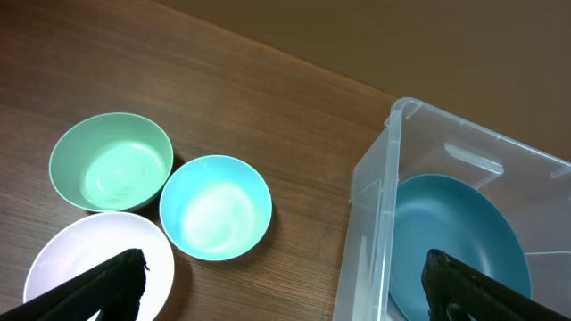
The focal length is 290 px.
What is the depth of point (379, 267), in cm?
24.1
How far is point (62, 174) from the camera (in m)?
0.307
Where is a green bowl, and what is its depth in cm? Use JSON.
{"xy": [111, 160], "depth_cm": 35.6}
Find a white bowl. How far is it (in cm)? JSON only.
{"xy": [100, 239], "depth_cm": 30.0}
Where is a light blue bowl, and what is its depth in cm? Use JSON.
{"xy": [216, 207], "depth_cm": 36.1}
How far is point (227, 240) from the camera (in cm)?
34.7
